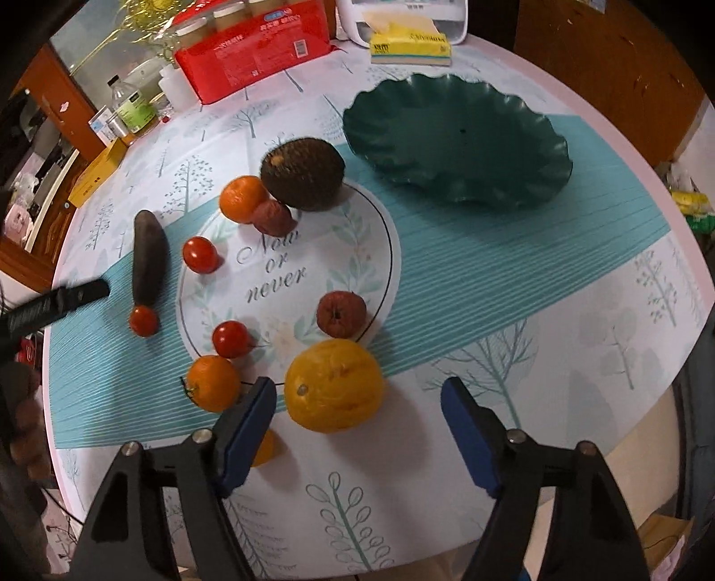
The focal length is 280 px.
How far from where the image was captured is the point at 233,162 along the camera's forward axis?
0.266 metres

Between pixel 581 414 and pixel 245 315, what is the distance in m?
0.264

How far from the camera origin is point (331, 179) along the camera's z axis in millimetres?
184

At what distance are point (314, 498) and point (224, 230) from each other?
0.235 meters

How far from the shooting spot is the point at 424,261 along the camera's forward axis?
191 millimetres

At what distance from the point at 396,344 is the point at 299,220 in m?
0.130

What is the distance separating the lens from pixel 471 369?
162 millimetres

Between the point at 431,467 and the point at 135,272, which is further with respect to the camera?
the point at 135,272

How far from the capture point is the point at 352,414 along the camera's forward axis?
12.6 cm

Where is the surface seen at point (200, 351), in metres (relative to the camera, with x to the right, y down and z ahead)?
(-0.127, 0.035, 0.191)

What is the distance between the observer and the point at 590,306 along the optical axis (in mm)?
160

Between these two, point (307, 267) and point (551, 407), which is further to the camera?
point (307, 267)

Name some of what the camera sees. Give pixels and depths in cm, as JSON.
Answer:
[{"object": "yellow fruit", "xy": [334, 385], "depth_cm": 12.3}, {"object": "green dish", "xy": [456, 143], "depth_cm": 22.2}]

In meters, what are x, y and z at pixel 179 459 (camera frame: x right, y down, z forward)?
(-0.053, 0.045, 0.058)

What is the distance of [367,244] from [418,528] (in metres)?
0.206

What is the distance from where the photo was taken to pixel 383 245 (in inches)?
7.86

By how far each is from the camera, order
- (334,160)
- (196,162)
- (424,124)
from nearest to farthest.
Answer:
(334,160) < (424,124) < (196,162)

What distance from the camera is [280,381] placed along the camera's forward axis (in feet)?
0.577
